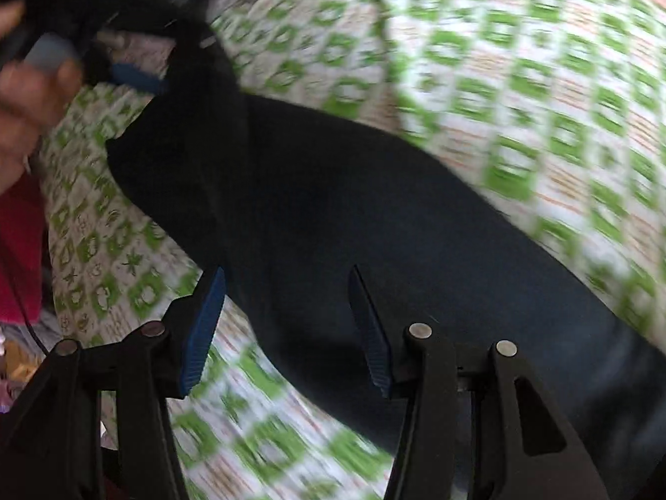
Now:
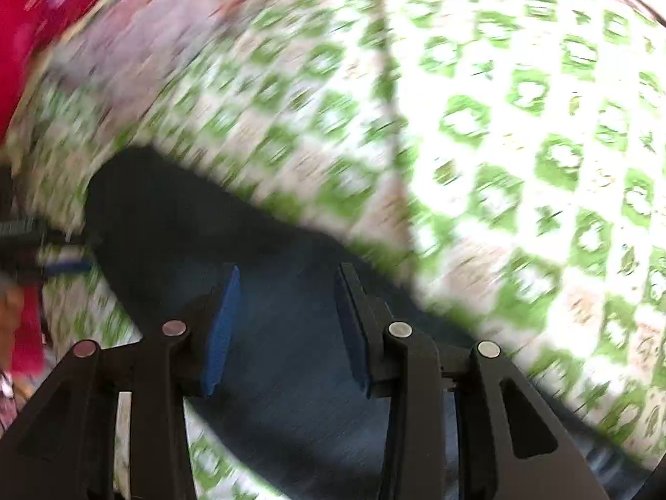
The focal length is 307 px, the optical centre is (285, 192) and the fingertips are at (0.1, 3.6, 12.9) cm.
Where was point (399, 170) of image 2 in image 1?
[391, 82]
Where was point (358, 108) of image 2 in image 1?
[357, 43]
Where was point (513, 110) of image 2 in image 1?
[487, 42]
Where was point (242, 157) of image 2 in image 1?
[258, 84]
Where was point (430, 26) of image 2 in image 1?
out of view
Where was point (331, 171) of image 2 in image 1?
[334, 86]
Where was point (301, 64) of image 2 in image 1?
[310, 17]
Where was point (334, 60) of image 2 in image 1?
[338, 12]
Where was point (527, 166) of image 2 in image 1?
[501, 80]
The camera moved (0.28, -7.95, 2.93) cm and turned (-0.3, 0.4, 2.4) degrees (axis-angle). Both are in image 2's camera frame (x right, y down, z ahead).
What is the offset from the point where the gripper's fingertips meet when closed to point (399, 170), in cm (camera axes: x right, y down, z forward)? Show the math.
Same point in image 1: (391, 82)
Lens distortion: too large to triangulate
Estimated depth ~ 20.0 cm
Right of the camera ~ 7.8 cm
Down from the camera ~ -1.5 cm
From the fingertips = (right, down, depth) - fingertips = (7.8, -1.5, 20.0) - (0.1, 3.6, 12.9) = (7.7, -5.1, 7.1) cm
Between the fingers? no
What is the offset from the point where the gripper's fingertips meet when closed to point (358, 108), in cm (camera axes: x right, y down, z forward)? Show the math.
Same point in image 1: (357, 43)
Lens distortion: too large to triangulate
Estimated depth ~ 23.4 cm
Right of the camera ~ 5.9 cm
Down from the camera ~ -6.7 cm
From the fingertips = (right, down, depth) - fingertips = (5.9, -6.7, 23.4) - (0.1, 3.6, 12.9) = (5.8, -10.3, 10.5) cm
Between the fingers? no
